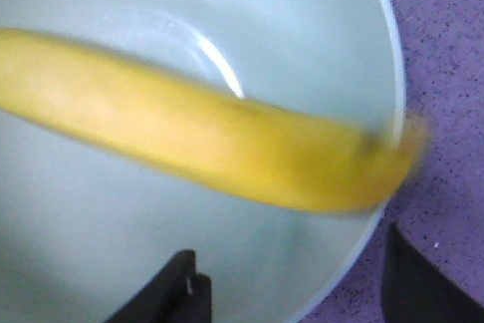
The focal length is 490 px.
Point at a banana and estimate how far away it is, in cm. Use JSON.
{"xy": [244, 148], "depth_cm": 18.9}
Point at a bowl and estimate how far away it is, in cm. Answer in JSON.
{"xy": [273, 11], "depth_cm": 23.0}
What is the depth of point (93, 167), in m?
0.234
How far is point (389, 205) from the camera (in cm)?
28.8
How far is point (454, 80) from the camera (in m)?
0.298
